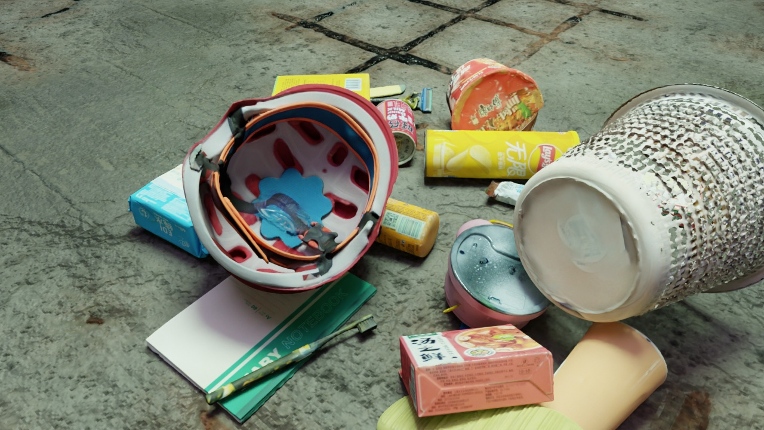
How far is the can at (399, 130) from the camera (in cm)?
83.4
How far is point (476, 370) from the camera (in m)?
0.473
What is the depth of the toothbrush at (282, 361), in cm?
54.9
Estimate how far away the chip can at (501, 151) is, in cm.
78.2
